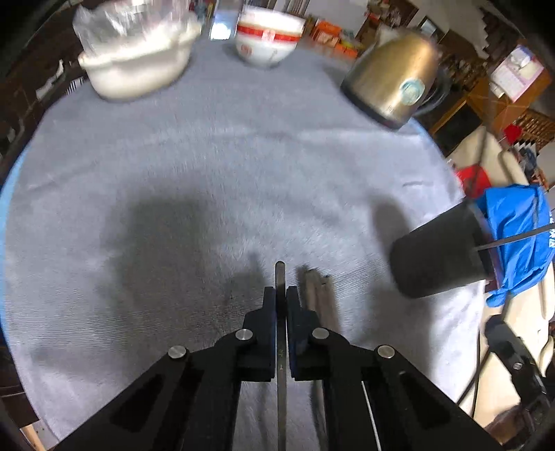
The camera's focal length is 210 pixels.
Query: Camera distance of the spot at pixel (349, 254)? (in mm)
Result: 196 mm.
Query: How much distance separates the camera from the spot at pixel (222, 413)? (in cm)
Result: 4.4 cm.
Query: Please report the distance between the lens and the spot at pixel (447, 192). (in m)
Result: 0.330 m.
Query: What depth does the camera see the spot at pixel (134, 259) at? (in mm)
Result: 137 mm.
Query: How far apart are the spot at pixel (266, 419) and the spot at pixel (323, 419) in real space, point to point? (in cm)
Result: 5.1 cm.
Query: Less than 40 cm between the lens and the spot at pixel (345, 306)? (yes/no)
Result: Yes.
